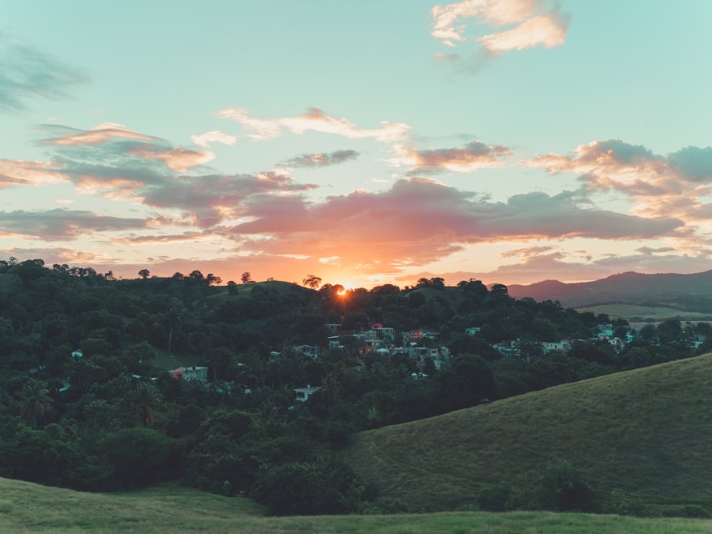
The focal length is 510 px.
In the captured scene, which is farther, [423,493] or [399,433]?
[399,433]

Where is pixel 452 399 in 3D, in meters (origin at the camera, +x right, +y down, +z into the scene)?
(12.98, 18.02, 70.25)

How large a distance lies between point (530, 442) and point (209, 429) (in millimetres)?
32211

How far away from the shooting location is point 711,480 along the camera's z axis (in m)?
37.9

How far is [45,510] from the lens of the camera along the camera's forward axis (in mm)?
24888

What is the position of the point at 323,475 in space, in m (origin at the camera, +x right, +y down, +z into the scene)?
(-2.52, 16.26, 39.98)

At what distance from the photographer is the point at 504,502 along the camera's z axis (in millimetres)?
36016

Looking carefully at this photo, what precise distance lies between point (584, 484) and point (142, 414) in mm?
49097

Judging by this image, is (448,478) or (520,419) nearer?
(448,478)

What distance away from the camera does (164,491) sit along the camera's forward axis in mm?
41642

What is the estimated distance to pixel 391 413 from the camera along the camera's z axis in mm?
68847

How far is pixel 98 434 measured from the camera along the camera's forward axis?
57.2 m

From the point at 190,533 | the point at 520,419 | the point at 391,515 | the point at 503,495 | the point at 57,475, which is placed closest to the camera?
the point at 190,533

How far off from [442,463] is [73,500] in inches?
1232

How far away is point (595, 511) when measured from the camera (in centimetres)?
3283

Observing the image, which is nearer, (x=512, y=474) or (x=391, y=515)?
(x=391, y=515)

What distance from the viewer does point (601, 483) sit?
131 feet

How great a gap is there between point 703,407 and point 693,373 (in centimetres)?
745

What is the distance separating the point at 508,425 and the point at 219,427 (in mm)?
29917

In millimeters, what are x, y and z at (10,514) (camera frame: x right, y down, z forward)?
(-16188, 11608, 23548)

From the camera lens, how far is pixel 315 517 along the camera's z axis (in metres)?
27.1

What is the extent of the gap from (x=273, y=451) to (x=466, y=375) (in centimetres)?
3306

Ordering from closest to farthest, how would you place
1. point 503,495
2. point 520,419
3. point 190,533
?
point 190,533 → point 503,495 → point 520,419
